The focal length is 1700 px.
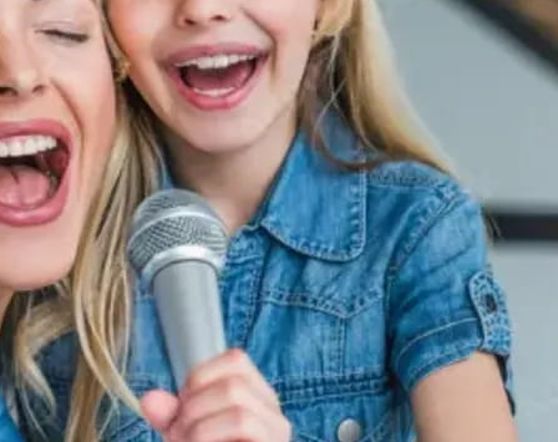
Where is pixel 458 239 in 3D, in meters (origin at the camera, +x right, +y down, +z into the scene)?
(0.11, 0.01, 1.07)

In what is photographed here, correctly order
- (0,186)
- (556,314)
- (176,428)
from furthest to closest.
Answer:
(556,314), (0,186), (176,428)

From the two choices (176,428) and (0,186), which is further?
(0,186)

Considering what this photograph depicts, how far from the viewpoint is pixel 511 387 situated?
1085 mm

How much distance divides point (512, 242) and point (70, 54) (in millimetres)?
1694

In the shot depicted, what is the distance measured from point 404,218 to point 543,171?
2.84 meters

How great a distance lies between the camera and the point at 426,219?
107cm

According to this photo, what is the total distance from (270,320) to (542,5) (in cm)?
243

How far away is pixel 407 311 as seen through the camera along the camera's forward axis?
3.49 feet

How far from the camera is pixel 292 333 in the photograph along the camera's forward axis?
1097 mm

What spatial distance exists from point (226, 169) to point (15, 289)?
187mm

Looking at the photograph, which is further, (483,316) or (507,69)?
(507,69)

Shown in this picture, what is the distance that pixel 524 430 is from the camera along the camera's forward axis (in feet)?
12.7

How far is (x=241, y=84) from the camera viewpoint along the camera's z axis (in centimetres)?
106

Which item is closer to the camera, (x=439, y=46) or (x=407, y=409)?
(x=407, y=409)

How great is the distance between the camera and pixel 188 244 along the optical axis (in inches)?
32.9

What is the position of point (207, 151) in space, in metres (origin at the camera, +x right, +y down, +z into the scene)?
(-0.05, -0.04, 1.07)

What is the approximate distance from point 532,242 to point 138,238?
5.82ft

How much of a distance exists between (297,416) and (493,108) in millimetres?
2929

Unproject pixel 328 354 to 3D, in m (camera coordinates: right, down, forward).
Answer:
(0.03, 0.08, 1.08)

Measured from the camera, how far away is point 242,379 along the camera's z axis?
30.7 inches

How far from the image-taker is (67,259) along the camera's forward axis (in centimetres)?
99

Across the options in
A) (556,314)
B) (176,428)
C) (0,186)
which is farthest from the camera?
(556,314)
